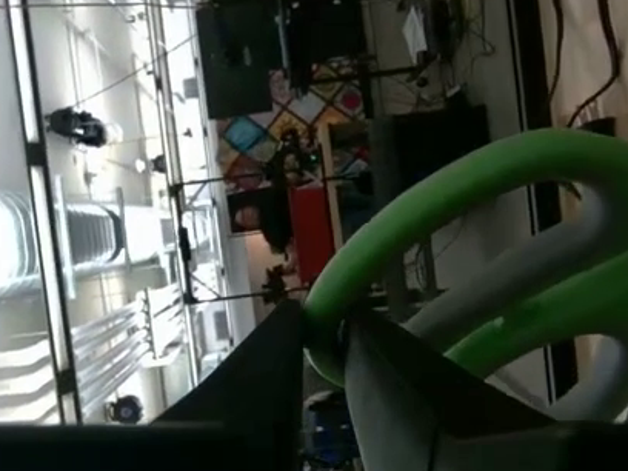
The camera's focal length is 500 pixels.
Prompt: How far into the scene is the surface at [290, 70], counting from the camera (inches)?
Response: 123.4 inches

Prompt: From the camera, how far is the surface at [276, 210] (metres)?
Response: 3.459 metres

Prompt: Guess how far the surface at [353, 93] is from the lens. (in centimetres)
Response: 354.2 centimetres

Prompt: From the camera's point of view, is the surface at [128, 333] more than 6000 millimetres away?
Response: no

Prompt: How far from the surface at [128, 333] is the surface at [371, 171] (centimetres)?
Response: 244.1 centimetres

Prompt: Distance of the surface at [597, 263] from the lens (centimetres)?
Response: 10.3 centimetres

